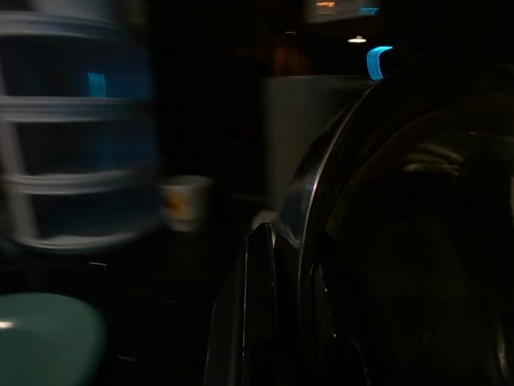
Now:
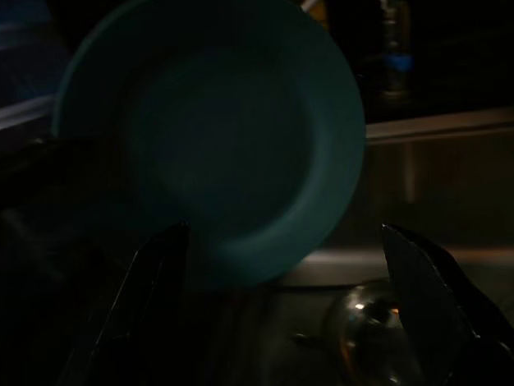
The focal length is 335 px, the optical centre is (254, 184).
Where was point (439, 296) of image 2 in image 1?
on the gripper
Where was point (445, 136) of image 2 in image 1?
out of view
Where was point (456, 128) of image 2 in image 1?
out of view
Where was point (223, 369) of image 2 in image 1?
out of view
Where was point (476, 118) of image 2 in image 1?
out of view
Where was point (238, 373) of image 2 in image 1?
out of view
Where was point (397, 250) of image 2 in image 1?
on the gripper
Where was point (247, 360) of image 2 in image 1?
out of view
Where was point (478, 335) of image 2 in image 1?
on the gripper
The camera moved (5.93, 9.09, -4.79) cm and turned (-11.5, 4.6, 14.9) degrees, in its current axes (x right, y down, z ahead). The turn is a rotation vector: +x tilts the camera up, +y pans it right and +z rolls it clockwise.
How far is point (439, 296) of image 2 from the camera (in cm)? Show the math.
In image 1: it moves with the camera, so can't triangulate
Estimated depth: about 7.7 cm
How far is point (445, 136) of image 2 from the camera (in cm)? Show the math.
In image 1: out of view, so can't triangulate
Estimated depth: about 39.5 cm
